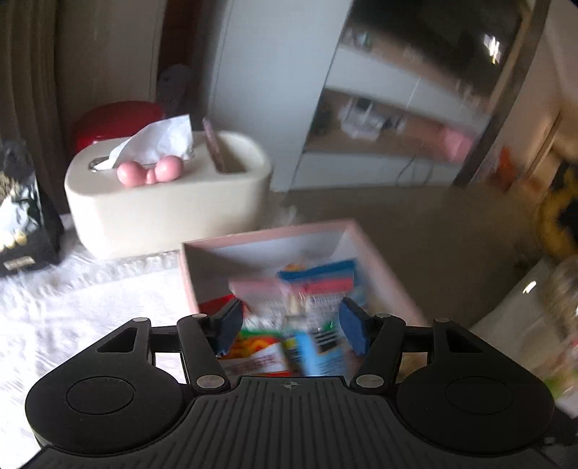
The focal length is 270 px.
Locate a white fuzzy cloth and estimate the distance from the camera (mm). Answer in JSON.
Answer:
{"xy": [72, 310], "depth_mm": 208}

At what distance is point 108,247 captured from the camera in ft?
0.782

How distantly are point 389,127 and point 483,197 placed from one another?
1472 millimetres

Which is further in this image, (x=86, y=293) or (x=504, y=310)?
(x=504, y=310)

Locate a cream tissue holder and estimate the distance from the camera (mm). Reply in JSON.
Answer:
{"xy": [166, 202], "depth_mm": 235}

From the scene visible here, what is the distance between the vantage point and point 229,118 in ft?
3.037

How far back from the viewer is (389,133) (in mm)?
1677

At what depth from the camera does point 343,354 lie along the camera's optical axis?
211mm

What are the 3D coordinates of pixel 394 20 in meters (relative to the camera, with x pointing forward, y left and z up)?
(0.917, -0.511, 1.061)

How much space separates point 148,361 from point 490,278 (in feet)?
6.104

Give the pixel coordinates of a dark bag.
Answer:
(25, 224)

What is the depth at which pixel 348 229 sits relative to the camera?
1.018 ft

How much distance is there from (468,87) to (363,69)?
1129 mm

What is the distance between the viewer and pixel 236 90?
0.847 m

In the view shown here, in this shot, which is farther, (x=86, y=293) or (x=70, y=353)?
(x=86, y=293)

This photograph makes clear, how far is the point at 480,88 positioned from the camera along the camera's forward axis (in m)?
1.449

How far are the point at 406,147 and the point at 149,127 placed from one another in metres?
1.737

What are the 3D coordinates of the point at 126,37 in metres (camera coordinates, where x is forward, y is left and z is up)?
(0.457, 0.423, 0.525)

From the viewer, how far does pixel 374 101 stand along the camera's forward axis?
1.501 m
